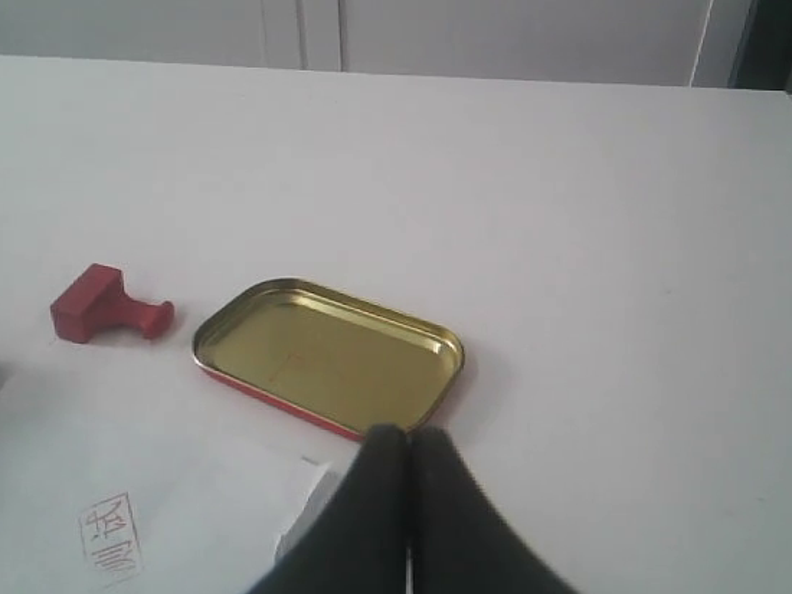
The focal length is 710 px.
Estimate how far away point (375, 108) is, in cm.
63.5
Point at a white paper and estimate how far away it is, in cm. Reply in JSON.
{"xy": [118, 542], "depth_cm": 28.3}
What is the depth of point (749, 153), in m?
0.569
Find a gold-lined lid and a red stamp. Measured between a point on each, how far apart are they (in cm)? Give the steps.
Gold-lined lid: at (327, 355), depth ≈ 36.8 cm
Red stamp: at (107, 304), depth ≈ 38.3 cm
Offset in the image plane ≈ 12.2 cm
Depth offset = 38.3 − 36.8 = 1.5 cm
Straight-line distance = √(offset in the image plane² + depth offset²) = √(12.2² + 1.5²) = 12.3 cm
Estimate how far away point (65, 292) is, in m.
0.375
